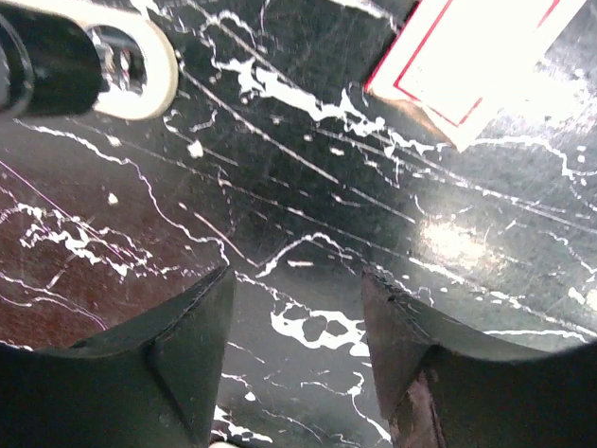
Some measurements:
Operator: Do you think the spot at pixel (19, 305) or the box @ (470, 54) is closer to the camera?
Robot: It's the box @ (470, 54).
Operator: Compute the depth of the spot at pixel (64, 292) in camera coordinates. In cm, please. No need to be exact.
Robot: I'd say 19 cm.
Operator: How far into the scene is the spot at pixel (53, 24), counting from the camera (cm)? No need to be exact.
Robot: About 10 cm from the camera.
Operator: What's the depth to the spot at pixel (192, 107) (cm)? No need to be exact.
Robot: I'd estimate 14 cm.
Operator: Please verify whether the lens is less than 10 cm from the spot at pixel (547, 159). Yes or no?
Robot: No
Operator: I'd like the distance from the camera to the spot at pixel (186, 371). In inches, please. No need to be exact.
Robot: It's roughly 4 in from the lens.
